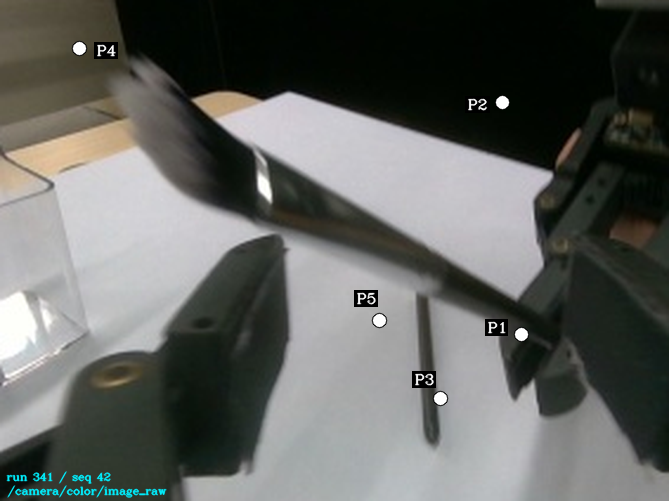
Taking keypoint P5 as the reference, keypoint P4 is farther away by 1.299 m.
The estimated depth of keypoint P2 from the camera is 0.942 m.
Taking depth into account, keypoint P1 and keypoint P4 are 1.787 m apart.
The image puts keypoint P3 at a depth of 0.252 m.
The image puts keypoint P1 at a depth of 0.136 m.
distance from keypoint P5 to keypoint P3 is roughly 0.061 m
